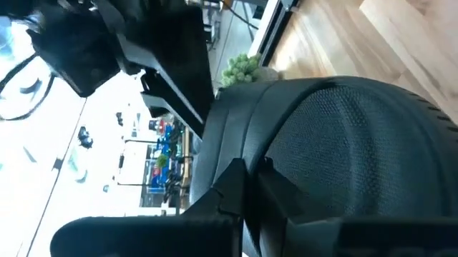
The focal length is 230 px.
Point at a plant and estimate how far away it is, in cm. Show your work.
Position in the image: (239, 73)
Opposite edges: (222, 72), (258, 65)
Apparent size = sqrt((258 - 222)^2 + (72 - 65)^2) = 37 px
True size: about 9.2 cm
Distance from the camera = focal length * true size / apparent size = 230 * 9.2 / 37 = 57.2 cm
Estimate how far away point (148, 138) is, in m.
4.24
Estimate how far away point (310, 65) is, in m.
0.49
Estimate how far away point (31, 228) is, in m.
2.41
